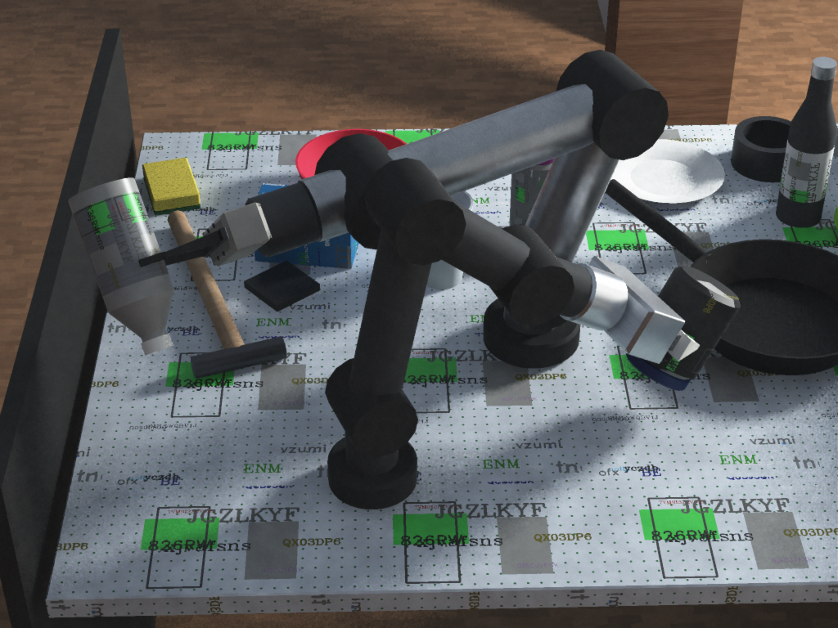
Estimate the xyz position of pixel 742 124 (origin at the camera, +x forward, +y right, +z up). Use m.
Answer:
(2.247, 0.454, 0.265)

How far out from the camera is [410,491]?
171.9 centimetres

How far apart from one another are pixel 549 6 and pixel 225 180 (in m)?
2.09

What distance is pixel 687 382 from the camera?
179.5cm

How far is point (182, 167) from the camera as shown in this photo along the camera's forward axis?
220.1 centimetres

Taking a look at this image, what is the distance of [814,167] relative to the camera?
2.07m

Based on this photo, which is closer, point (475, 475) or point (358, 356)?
point (358, 356)

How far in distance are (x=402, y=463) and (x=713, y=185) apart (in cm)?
71.5

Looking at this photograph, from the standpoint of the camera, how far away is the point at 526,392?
186.2 cm

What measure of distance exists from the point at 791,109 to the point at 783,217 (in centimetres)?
165.6

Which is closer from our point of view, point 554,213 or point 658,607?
point 554,213

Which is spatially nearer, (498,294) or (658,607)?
(498,294)

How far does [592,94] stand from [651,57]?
171.7 cm

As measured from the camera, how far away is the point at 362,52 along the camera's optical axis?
3.93 meters

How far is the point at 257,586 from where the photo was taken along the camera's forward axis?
162.2 cm

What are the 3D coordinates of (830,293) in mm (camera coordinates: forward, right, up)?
(2004, 514, 26)

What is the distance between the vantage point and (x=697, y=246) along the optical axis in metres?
2.01

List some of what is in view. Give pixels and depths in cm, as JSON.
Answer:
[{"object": "pan", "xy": [768, 292], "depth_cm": 201.0}]
